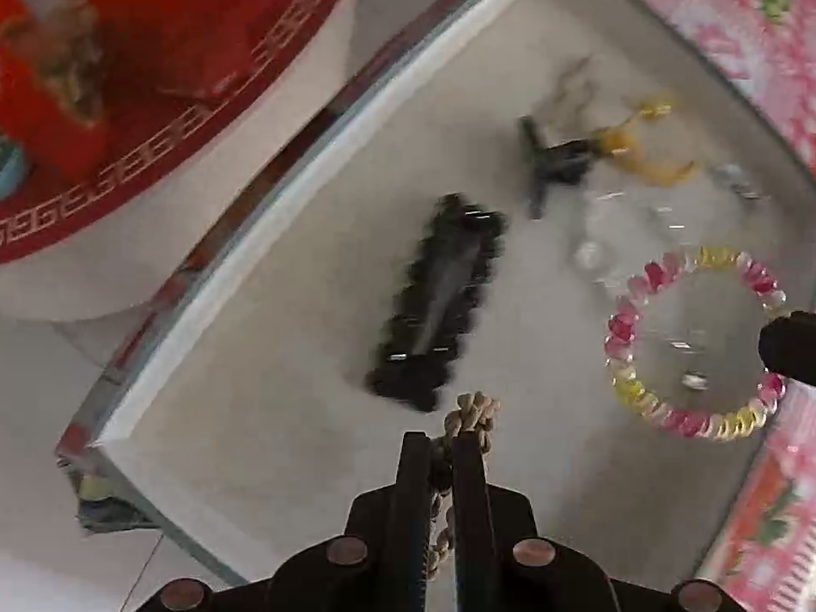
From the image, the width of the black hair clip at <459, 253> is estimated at 0.026 m.
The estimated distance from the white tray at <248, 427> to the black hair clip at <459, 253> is 0.098 m.
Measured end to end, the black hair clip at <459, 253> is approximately 0.076 m.
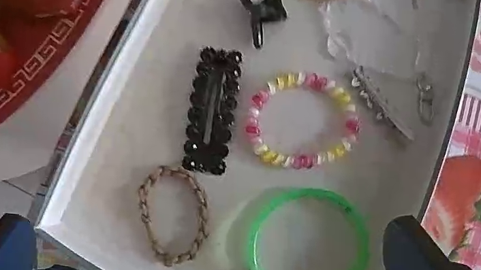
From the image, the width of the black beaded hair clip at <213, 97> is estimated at 0.027 m.
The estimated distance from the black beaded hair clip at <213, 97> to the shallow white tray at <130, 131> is 0.058 m.
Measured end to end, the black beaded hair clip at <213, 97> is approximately 0.077 m.
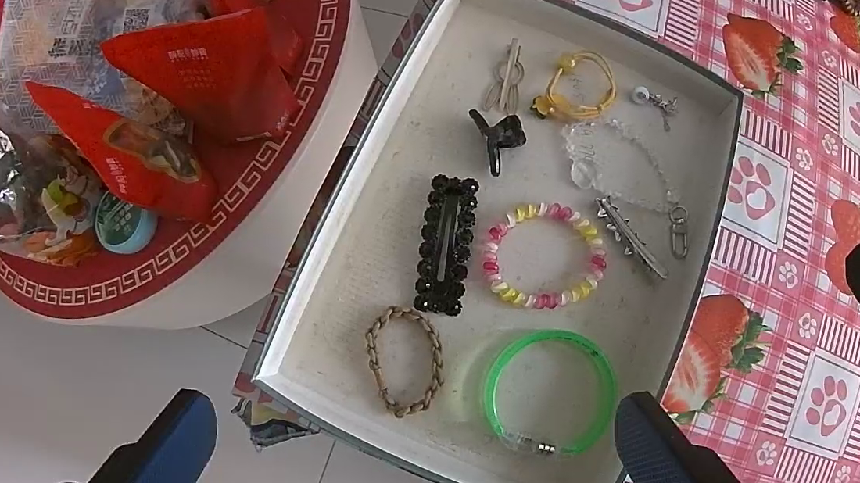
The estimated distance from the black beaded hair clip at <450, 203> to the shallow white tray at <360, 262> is 0.063 m.
